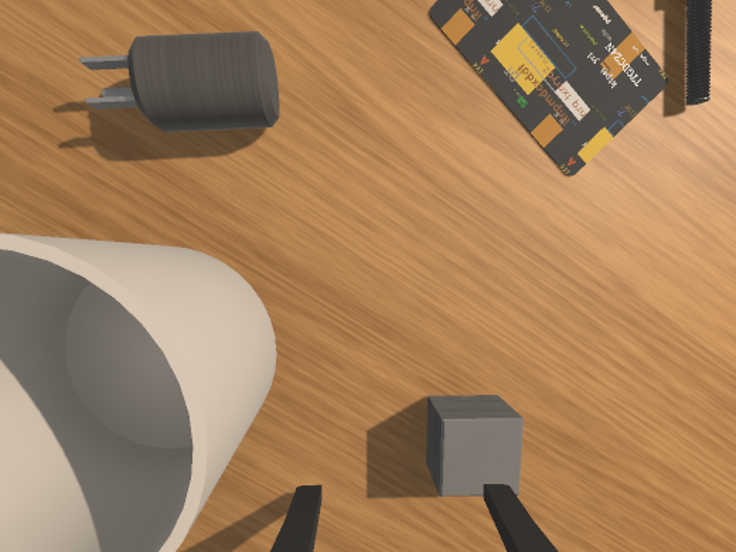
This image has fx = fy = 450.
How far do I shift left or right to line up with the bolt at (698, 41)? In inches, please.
4.5 to the right
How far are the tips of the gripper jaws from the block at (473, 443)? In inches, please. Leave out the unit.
1.9
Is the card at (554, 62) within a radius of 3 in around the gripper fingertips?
No.
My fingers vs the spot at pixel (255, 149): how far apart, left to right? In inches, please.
2.1 to the left
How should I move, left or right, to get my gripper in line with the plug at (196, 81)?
left
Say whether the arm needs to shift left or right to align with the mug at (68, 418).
left
